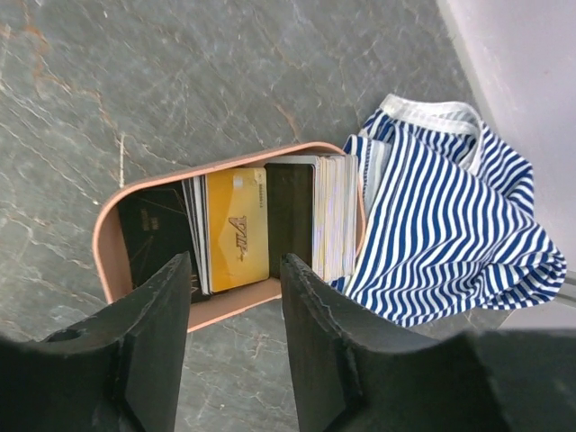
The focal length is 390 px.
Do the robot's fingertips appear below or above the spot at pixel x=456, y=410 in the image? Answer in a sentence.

In the image, the robot's fingertips are above the spot at pixel x=456, y=410.

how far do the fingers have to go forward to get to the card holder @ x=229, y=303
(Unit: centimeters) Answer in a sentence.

Ignoring sideways offset, the card holder @ x=229, y=303 is ahead of the fingertips along the gripper's axis by 4.4 cm.

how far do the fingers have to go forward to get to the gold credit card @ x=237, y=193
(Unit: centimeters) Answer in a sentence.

Ignoring sideways offset, the gold credit card @ x=237, y=193 is ahead of the fingertips along the gripper's axis by 10.6 cm.

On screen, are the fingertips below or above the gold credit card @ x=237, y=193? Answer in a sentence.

In the picture, the fingertips are below the gold credit card @ x=237, y=193.

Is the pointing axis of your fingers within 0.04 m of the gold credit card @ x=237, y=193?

Nope.

